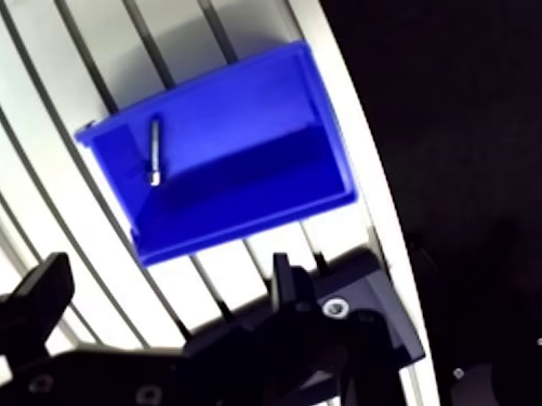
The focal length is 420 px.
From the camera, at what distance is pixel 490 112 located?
1.223m

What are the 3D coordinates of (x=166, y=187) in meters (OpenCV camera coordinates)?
(-0.083, -0.013, 0.324)

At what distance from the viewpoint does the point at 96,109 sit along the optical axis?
0.984 ft

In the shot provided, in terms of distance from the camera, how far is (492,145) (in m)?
1.266

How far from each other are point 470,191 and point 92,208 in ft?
4.293

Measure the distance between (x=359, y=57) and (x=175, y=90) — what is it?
105.2 centimetres

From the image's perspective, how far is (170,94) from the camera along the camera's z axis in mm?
223

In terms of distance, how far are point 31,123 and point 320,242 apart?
265 mm

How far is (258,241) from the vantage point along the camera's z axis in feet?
1.145

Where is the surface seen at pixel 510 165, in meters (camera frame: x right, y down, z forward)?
(0.853, -0.137, 1.296)

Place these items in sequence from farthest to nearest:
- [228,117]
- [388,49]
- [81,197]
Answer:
[388,49] > [81,197] > [228,117]

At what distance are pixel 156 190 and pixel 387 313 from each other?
0.728ft

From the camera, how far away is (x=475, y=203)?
4.424 ft

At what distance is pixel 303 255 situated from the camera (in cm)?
35.2

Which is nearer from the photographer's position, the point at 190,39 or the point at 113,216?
the point at 190,39

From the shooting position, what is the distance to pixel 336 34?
112.7cm

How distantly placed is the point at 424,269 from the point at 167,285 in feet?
4.106

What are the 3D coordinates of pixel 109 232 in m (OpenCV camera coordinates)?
(-0.141, 0.026, 0.344)

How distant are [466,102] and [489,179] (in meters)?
0.297

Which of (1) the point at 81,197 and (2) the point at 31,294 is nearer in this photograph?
(2) the point at 31,294

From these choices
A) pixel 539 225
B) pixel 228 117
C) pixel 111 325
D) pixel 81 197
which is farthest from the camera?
pixel 539 225

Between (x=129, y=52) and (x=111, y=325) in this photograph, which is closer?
(x=129, y=52)

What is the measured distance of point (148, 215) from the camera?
1.022 feet
